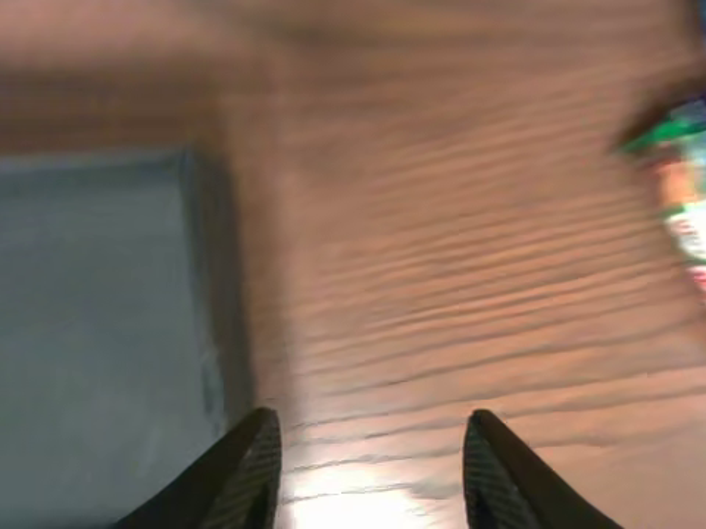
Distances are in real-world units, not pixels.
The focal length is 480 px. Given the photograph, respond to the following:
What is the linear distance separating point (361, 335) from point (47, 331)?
0.137 m

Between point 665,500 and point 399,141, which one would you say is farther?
point 665,500

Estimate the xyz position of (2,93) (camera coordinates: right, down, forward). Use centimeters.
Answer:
(-14.7, -7.2, 20.3)

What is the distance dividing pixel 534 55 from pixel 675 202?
9.4 centimetres

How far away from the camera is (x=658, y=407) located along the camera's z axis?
238 mm

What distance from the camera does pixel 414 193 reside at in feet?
0.724

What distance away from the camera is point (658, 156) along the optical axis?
0.700 feet

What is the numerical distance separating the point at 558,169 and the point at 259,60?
14.7cm

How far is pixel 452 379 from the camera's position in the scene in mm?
227

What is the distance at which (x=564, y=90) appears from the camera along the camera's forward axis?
22.4 cm

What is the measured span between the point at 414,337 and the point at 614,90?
0.154m

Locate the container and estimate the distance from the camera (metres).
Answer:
(41,324), 0.210 metres

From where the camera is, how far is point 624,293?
0.763 ft

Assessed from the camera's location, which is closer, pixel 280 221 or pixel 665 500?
pixel 280 221

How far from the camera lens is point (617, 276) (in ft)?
0.760

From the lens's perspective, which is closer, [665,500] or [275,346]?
[275,346]

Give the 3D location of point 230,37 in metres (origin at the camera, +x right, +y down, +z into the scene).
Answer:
(-0.053, -0.099, 0.210)

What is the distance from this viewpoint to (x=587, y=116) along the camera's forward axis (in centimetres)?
22.6
